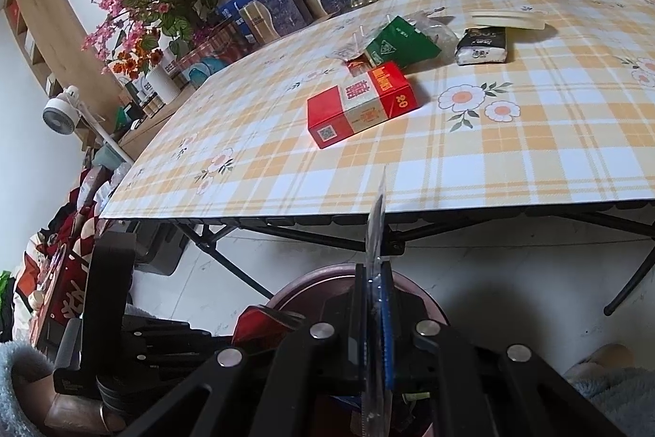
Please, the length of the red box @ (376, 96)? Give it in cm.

About 8.6 cm.

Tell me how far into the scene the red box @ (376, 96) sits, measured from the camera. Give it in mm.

About 217 mm.

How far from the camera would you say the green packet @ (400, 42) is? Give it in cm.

About 24.1 cm.

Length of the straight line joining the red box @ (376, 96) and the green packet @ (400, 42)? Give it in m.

About 0.073 m.

